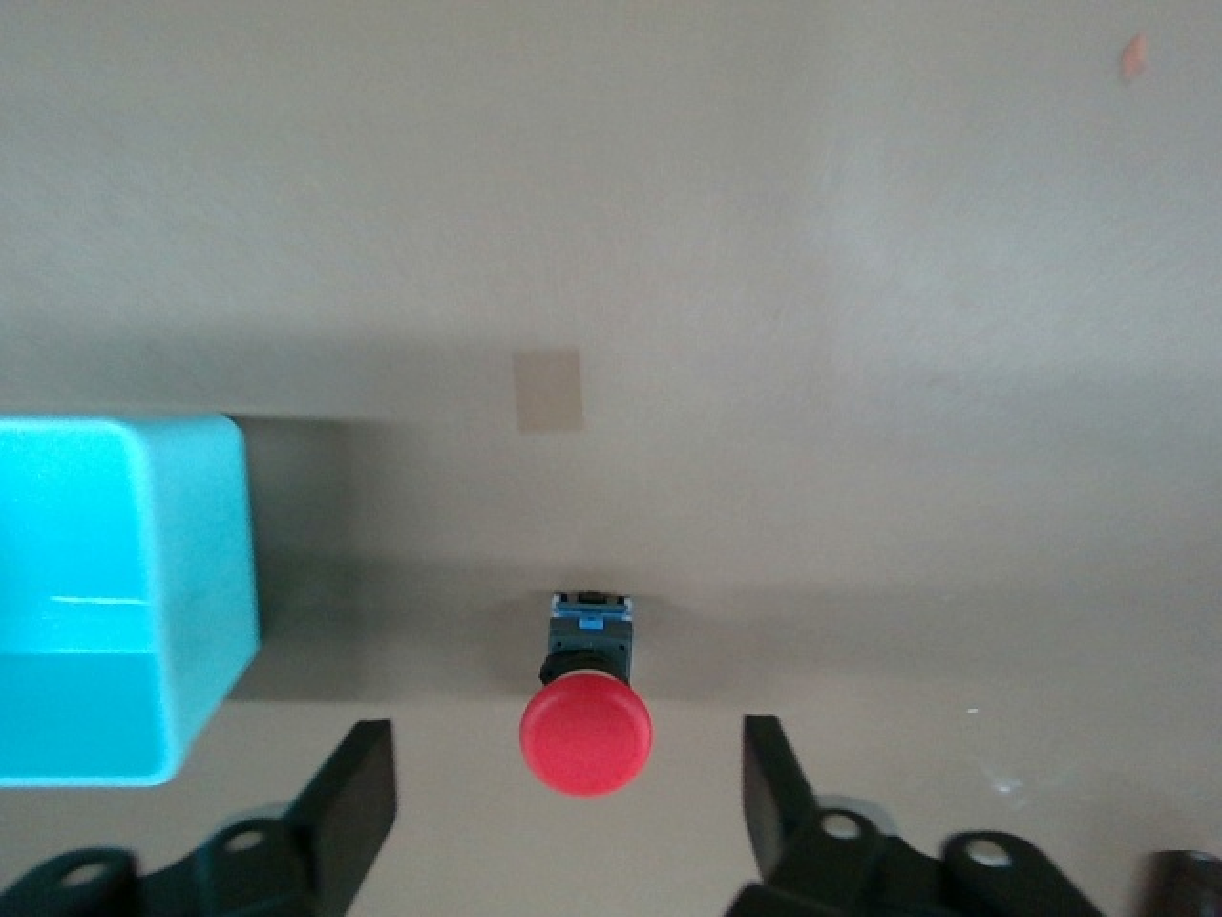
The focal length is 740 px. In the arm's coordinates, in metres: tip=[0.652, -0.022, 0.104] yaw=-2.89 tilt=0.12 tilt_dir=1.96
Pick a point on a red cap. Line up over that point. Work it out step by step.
Red cap: pixel (589, 736)
Where the gripper would land: (584, 571)
Gap right in the picture ≈ 0.003 m
Gap up in the picture ≈ -0.024 m
Picture right, in the arm's axes = (cos(yaw), sin(yaw)) = (cos(-2.89), sin(-2.89)) = (-0.969, -0.249)
Picture up, in the arm's axes = (-sin(yaw), cos(yaw)) = (0.249, -0.969)
Move = gap right × picture right + gap up × picture up = 0.003 × (-0.969, -0.249) + (-0.024) × (0.249, -0.969) = (-0.009, 0.023) m
New position = tip + move = (0.652, -0.022) + (-0.009, 0.023) = (0.643, 0.001) m
Distance to move = √((-0.009)² + 0.023²) = 0.025 m
Lined up already (within 0.02 m)? 0.025 ≥ 0.02, so no
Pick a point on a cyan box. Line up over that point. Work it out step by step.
Cyan box: pixel (115, 604)
Where the gripper would land: (584, 571)
Gap right in the picture ≈ -0.176 m
Gap up in the picture ≈ -0.010 m
Picture right, in the arm's axes = (cos(yaw), sin(yaw)) = (cos(-2.89), sin(-2.89)) = (-0.969, -0.249)
Picture up, in the arm's axes = (-sin(yaw), cos(yaw)) = (0.249, -0.969)
Move = gap right × picture right + gap up × picture up = -0.176 × (-0.969, -0.249) + (-0.010) × (0.249, -0.969) = (0.168, 0.054) m
New position = tip + move = (0.652, -0.022) + (0.168, 0.054) = (0.820, 0.032) m
Distance to move = √(0.168² + 0.054²) = 0.176 m
Lined up already (within 0.02 m)? 0.176 ≥ 0.02, so no
